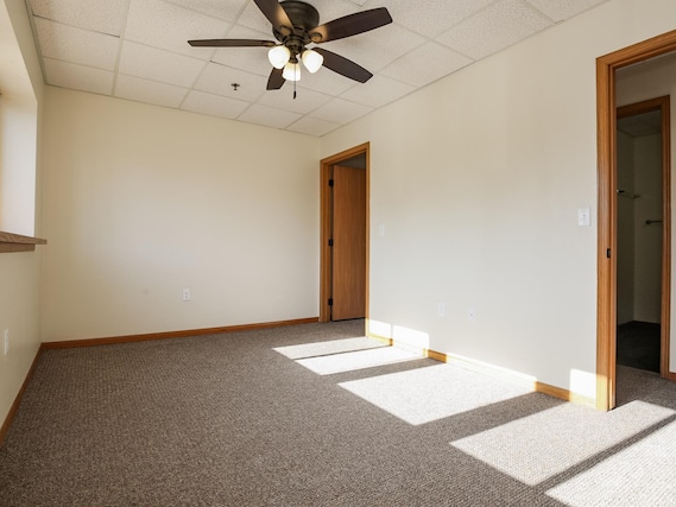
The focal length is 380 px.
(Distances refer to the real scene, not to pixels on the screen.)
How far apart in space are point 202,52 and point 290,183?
2.15 m

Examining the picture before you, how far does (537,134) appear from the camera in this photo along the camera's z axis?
267cm

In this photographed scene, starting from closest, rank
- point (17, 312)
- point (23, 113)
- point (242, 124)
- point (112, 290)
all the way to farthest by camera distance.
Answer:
point (17, 312) < point (23, 113) < point (112, 290) < point (242, 124)

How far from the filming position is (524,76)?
274 centimetres

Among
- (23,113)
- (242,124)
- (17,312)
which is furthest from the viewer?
(242,124)

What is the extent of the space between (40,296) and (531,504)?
4.03m

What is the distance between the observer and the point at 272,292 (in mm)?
4756

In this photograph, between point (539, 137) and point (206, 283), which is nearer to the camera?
point (539, 137)

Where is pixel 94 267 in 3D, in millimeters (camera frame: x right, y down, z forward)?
(-2385, 140, 3699)

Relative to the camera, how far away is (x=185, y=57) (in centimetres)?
298

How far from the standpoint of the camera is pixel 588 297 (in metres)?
2.39

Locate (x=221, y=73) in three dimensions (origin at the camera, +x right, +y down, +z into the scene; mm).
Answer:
(-1000, -1550, 3245)

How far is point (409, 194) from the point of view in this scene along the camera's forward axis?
146 inches

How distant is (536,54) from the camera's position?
266 centimetres

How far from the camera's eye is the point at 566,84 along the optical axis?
2.51m

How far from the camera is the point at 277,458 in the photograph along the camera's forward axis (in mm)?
1730

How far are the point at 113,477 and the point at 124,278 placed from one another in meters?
2.65

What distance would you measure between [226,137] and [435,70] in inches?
97.0

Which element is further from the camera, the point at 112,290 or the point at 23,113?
the point at 112,290

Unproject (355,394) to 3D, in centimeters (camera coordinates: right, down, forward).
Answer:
(12, 94, 252)

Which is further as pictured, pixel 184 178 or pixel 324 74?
pixel 184 178

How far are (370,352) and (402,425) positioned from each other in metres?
1.55

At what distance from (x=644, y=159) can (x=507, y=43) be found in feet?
11.7
